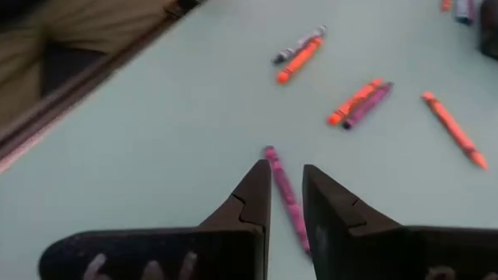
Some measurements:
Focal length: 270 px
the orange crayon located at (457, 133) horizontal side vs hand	right
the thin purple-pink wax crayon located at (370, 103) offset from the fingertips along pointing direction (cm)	16.0
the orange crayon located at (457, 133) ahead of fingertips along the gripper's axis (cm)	15.5
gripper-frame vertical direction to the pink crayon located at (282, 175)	down
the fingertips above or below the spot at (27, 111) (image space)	below
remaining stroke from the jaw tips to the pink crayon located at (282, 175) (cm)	7.7
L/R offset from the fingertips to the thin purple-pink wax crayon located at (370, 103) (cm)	9.2 to the right
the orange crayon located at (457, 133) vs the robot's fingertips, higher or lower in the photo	higher
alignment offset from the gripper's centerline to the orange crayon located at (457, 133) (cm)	18.1 to the right, then 4.1 down
